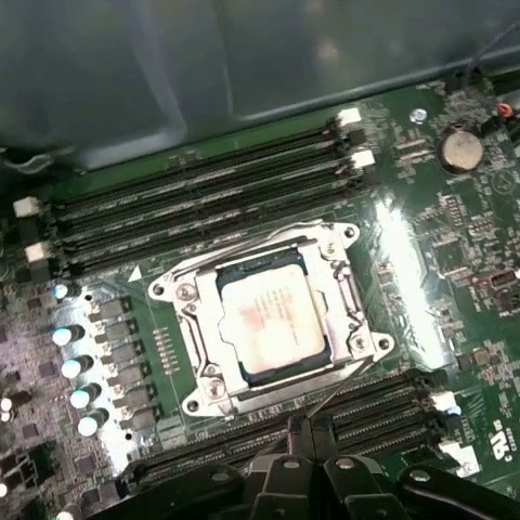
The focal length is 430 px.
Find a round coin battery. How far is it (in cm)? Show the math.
Location: (459, 150)
Edge pixels: (439, 151), (483, 151)
Apparent span = 483 − 439 = 44 px
Real span ≈ 2.2 cm
Depth = focal length × real span ÷ apparent span = 430 × 2.2 ÷ 44 = 21.5 cm
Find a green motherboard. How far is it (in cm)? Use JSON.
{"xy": [481, 326], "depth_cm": 21.1}
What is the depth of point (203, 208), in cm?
20.2
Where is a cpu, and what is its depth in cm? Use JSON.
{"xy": [270, 323], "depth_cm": 19.5}
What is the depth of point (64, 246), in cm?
19.1
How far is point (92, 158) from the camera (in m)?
0.197
